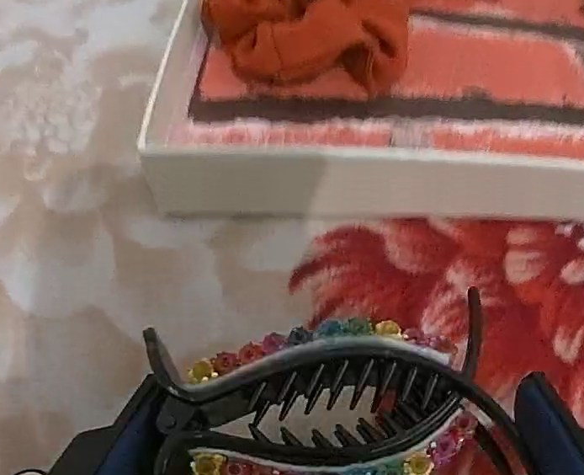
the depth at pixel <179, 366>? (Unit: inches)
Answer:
6.1
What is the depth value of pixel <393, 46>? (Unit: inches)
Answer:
8.3
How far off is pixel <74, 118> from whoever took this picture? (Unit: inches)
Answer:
8.6
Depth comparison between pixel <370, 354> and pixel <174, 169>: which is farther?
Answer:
pixel <174, 169>
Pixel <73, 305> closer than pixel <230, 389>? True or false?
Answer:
false
